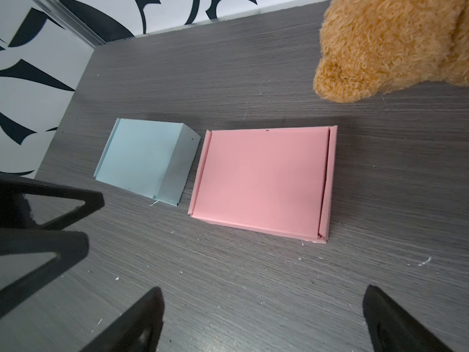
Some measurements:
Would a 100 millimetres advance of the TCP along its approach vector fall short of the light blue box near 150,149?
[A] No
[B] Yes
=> [B]
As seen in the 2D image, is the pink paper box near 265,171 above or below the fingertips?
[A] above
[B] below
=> [A]
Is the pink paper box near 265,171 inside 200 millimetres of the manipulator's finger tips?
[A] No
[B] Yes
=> [B]
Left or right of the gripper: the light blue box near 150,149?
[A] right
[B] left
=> [B]
